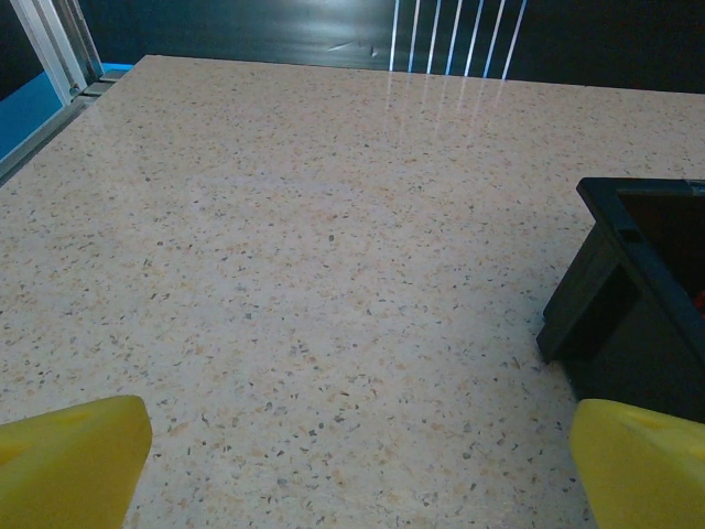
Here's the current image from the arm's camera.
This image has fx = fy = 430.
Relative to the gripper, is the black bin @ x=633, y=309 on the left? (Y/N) N
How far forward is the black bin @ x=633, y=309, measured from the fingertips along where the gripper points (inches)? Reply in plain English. The remaining forward travel before the fingers are even with the black bin @ x=633, y=309 is 2.3 inches.
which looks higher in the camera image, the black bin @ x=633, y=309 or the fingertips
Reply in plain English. The black bin @ x=633, y=309 is higher in the camera image.
